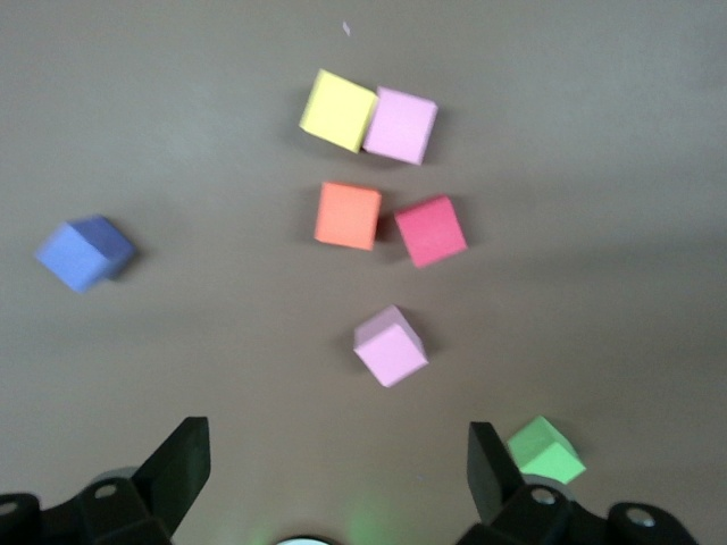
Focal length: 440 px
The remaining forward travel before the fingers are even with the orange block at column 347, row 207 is 32 centimetres.
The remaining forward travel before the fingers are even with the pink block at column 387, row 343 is 34 centimetres.
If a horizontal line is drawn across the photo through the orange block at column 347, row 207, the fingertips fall below it.
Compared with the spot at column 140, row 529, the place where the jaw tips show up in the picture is higher.
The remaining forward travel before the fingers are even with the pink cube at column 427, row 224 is 32 centimetres.
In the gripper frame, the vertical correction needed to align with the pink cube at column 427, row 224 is 9 centimetres up.
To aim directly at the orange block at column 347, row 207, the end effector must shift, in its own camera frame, up.
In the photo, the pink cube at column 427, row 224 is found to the right of the gripper.
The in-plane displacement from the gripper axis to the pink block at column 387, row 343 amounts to 3 centimetres to the right and 4 centimetres down.
